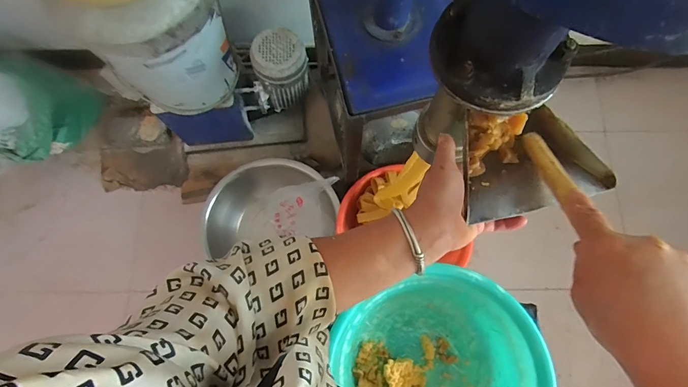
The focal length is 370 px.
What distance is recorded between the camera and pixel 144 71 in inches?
35.23

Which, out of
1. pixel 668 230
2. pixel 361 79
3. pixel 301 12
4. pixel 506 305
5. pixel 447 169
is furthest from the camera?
pixel 668 230

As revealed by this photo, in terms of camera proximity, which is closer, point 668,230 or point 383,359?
point 383,359

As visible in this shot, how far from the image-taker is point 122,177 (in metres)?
1.566

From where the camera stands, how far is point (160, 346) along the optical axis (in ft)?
0.759

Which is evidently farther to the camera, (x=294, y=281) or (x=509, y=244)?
(x=509, y=244)

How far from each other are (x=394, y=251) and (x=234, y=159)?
1242mm

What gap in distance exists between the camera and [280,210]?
1.315m

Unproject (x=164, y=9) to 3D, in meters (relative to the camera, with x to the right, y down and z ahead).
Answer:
(-0.368, -0.378, 0.757)

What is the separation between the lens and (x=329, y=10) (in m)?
0.829

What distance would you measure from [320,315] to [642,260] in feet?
0.820

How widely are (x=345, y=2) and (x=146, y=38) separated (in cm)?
42.9

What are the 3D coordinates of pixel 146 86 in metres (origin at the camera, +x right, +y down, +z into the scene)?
(-0.534, -0.289, 0.995)

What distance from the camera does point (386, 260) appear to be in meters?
0.343

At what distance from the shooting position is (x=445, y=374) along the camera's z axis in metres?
0.860

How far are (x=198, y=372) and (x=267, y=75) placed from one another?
3.374ft

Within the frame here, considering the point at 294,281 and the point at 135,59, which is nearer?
the point at 294,281

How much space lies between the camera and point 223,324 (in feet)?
0.962

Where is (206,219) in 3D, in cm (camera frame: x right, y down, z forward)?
(-48.6, 9.0, 130.0)

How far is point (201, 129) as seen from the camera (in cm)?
137.3

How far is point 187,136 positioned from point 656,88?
6.580ft

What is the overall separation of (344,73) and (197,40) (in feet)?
1.169

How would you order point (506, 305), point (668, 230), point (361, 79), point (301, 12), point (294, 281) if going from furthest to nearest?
1. point (668, 230)
2. point (301, 12)
3. point (361, 79)
4. point (506, 305)
5. point (294, 281)
